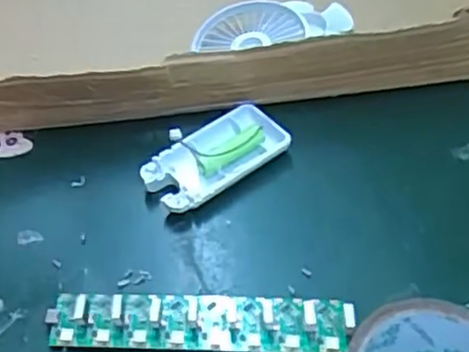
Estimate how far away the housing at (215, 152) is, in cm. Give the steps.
Opposite edges: (147, 192), (267, 116)
Actual size ≈ 9.2 cm
Apparent size = sqrt((267 - 147)^2 + (192 - 116)^2) = 142 px
Focal length ≈ 660 px
Distance from the camera = focal length * actual size / apparent size = 660 * 9.2 / 142 = 42.8 cm
